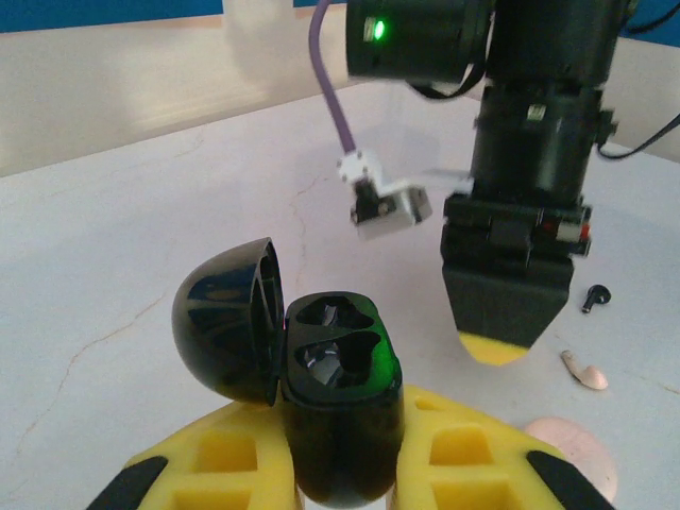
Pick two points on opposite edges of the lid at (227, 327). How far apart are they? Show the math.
True span ≈ 2.8 cm
Edges: (223, 395), (232, 248)
Span in the image = √((232 − 223)² + (395 − 248)²) = 147 px
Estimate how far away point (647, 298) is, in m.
0.347
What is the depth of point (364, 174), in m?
0.235
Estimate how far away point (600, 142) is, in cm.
20.3
